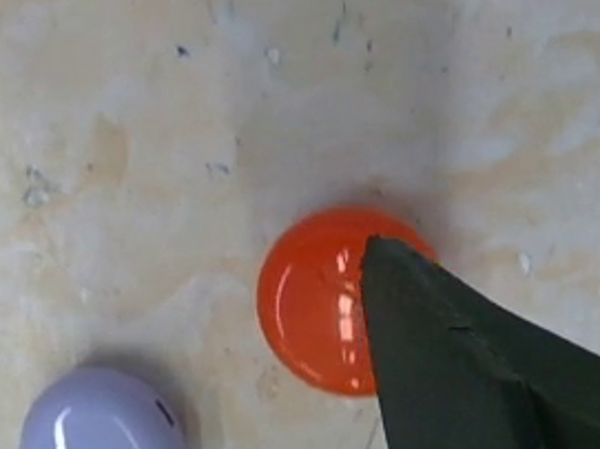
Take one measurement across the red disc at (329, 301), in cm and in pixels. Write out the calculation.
Real size ≈ 4.7 cm
Opposite edges: (298, 374), (371, 208)
Apparent size = √((371 - 298)² + (374 - 208)²) = 181 px
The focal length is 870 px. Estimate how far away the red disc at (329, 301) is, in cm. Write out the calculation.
Depth = focal length × real size / apparent size = 870 × 4.7 / 181 = 22.6 cm
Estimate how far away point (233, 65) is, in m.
0.239
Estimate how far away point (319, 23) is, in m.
0.231
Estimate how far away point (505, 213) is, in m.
0.222
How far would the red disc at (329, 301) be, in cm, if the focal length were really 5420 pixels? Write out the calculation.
Depth = focal length × real size / apparent size = 5420 × 4.7 / 181 = 140.7 cm
